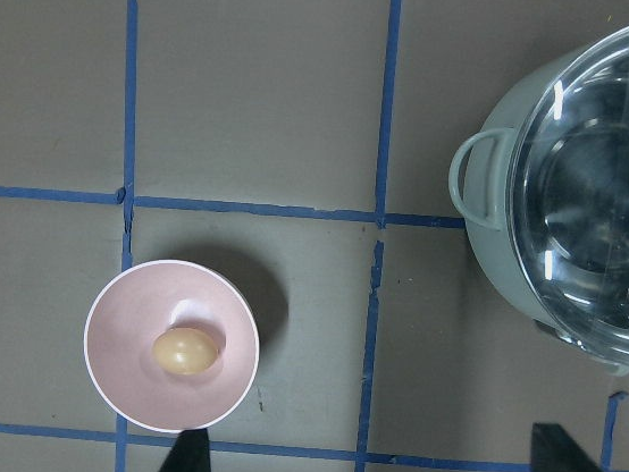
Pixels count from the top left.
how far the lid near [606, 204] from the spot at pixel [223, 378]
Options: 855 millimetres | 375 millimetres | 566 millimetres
375 millimetres
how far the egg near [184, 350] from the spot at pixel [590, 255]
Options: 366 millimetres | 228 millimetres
366 millimetres
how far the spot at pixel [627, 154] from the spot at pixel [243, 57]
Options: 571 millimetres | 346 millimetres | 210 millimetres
346 millimetres
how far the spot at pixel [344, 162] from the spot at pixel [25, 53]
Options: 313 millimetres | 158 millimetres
313 millimetres
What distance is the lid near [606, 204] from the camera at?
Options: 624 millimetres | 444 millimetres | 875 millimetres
444 millimetres
